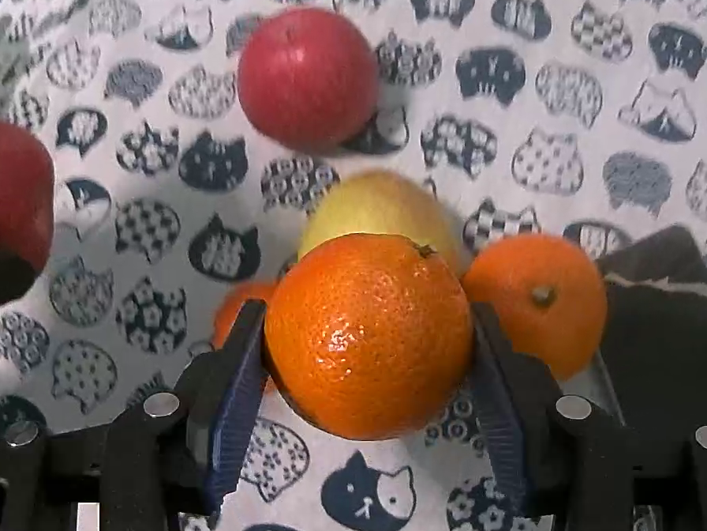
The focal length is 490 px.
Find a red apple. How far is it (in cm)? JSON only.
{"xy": [305, 72], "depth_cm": 20.9}
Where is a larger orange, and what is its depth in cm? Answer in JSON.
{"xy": [367, 329], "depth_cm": 9.2}
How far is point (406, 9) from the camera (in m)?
0.280
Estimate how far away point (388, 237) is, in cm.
10.8
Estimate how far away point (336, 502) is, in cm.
17.4
